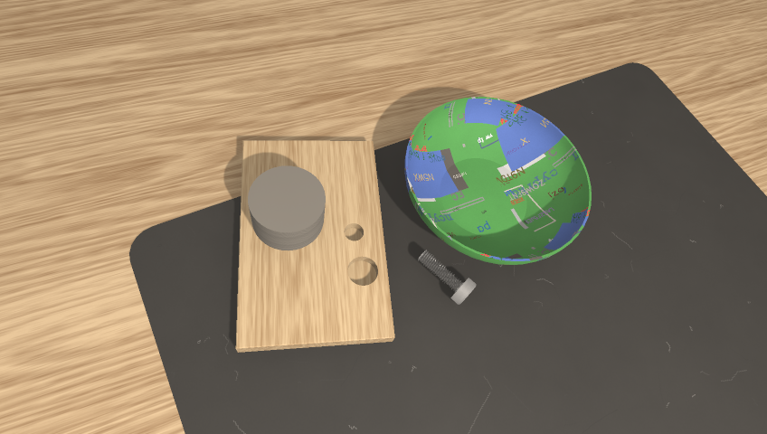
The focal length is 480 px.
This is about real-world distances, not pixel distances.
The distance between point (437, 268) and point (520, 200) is 3.1 in.
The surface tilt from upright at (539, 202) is 63 deg.
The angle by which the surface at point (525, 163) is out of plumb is 59 deg.
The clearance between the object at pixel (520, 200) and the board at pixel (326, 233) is 0.7 in.
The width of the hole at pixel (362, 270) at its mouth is 0.7 in.
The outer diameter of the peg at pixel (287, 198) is 1.6 in.
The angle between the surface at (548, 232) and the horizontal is 38 deg.
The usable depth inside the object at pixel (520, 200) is 1.1 in.
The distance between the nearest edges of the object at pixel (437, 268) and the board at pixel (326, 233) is 0.7 in.
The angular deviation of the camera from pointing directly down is 28 deg.
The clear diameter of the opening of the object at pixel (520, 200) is 4.3 in.
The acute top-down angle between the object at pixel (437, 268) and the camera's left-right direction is 42 deg.
